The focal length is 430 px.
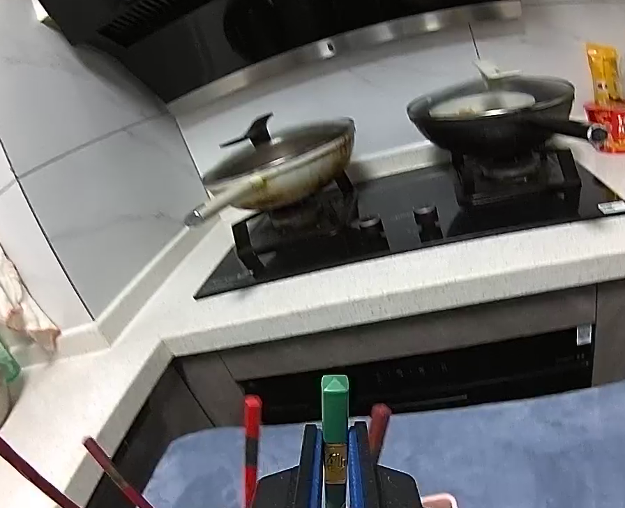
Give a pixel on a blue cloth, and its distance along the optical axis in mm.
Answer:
[579,492], 270 mm

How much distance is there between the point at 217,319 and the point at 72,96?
0.573m

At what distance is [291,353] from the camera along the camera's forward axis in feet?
2.146

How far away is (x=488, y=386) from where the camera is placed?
2.012 feet

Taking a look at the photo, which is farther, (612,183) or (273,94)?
(273,94)

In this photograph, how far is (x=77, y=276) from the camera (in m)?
0.704

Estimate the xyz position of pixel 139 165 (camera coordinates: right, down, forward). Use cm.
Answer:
(-39.9, -21.6, 93.8)

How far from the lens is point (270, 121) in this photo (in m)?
1.088

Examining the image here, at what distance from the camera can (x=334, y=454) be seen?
0.362 feet

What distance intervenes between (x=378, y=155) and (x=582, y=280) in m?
0.657

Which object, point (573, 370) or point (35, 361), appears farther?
point (35, 361)

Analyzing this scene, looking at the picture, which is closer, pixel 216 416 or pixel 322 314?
pixel 322 314

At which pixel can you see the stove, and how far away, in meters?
[404, 227], 0.718 meters

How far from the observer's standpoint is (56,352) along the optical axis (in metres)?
0.763

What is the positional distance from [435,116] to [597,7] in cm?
61.5

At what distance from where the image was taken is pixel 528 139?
2.117ft

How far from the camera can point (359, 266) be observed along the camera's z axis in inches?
25.68

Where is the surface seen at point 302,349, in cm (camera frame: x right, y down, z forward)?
(-1.6, 14.5, 64.6)

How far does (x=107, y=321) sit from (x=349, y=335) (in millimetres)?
448

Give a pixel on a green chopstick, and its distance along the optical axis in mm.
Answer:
(335, 408), 104 mm
